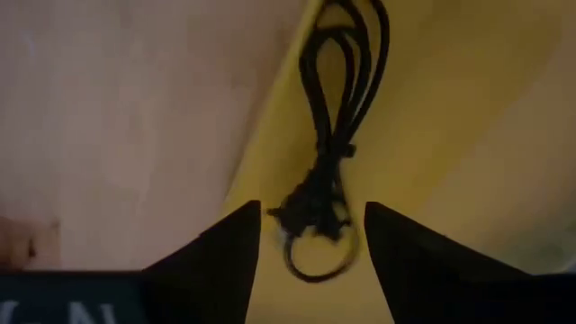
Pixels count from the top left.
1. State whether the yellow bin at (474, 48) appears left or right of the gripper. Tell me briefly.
To bring the tool in line with the yellow bin at (474, 48), nudge it right.
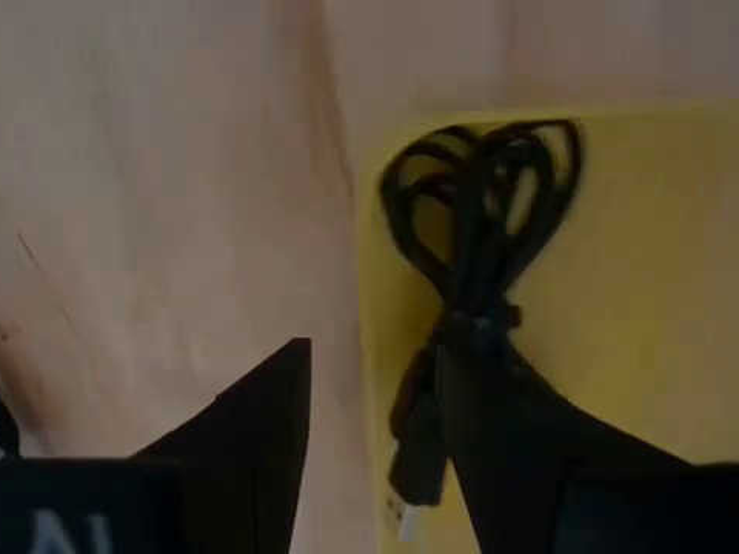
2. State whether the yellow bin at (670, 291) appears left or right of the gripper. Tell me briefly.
To bring the tool in line with the yellow bin at (670, 291), nudge it right.
